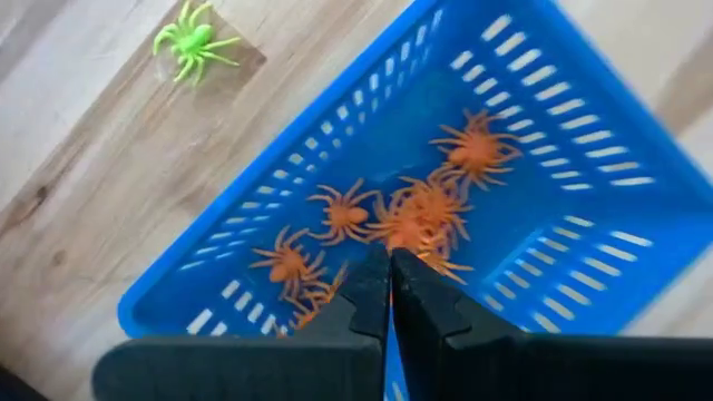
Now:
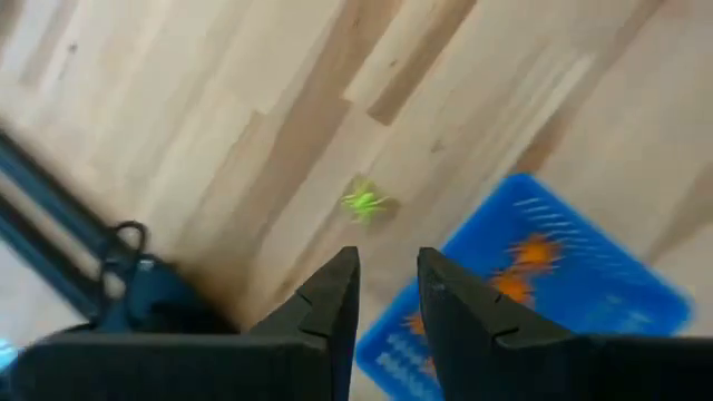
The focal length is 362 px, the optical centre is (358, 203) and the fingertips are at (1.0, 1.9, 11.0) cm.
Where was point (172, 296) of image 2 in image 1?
out of view
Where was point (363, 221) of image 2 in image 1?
[191, 79]
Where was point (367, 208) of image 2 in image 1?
[199, 55]
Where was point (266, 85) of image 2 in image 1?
out of view
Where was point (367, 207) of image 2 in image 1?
[199, 53]
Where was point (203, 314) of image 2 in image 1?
out of view
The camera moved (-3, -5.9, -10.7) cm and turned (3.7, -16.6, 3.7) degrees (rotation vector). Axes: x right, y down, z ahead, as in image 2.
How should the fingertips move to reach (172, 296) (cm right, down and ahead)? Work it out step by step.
Same point in image 1: out of view, so can't triangulate
Estimated depth ≈ 30.0 cm
Right of the camera ≈ -15.6 cm
Down from the camera ≈ 7.8 cm
From the fingertips = (right, down, depth) - fingertips = (-15.6, 7.8, 30.0) - (1.0, 1.9, 11.0) = (-16.6, 5.9, 19.0) cm
Between the fingers? no
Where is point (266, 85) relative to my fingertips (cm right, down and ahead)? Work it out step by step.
Same point in image 1: out of view, so can't triangulate
Estimated depth ≈ 29.2 cm
Right of the camera = (x - centre x) × depth / focal length = (266 - 358) × 29.2 / 362 = -7.4 cm
Down from the camera = (y - centre y) × depth / focal length = (85 - 203) × 29.2 / 362 = -9.5 cm
From the fingertips = (right, down, depth) - fingertips = (-7.4, -9.5, 29.2) - (1.0, 1.9, 11.0) = (-8.4, -11.4, 18.2) cm
Between the fingers? no
